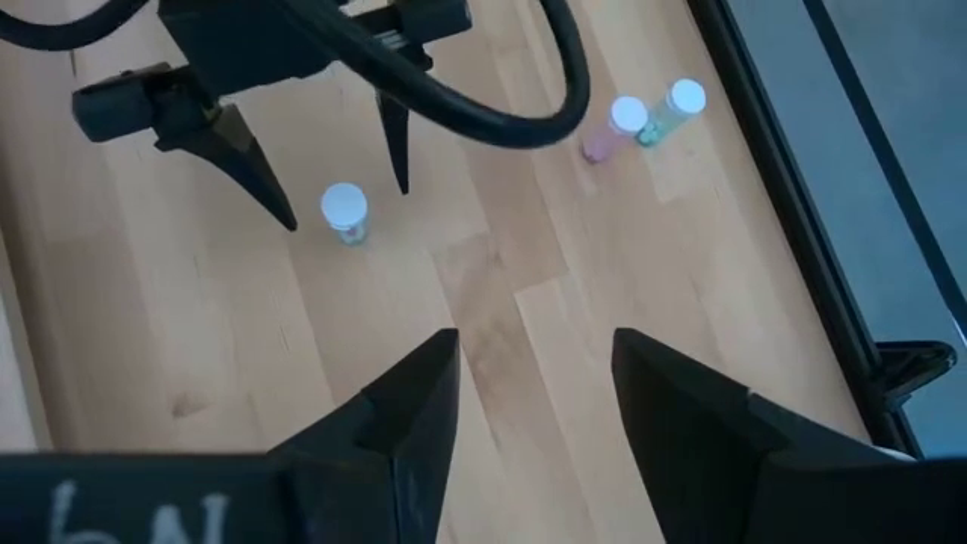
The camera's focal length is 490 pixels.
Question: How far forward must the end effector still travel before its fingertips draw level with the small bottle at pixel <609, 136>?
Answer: 0.262 m

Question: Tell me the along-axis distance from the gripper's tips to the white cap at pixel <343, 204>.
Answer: 0.185 m

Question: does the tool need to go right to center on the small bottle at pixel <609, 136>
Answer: yes

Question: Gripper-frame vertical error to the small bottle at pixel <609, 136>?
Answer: up by 0.023 m

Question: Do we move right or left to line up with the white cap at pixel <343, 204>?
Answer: left

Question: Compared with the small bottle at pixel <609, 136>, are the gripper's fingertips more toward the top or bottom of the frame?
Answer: bottom

